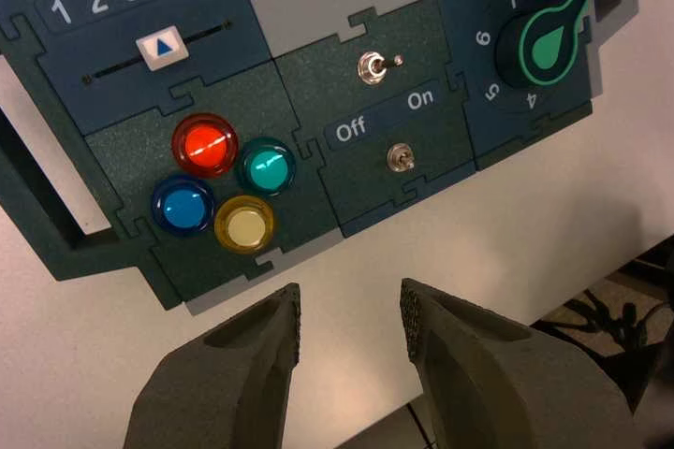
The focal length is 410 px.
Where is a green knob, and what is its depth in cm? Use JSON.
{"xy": [539, 36], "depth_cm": 23.0}
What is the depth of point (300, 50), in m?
0.211
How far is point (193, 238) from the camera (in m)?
0.219
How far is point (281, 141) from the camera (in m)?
0.218
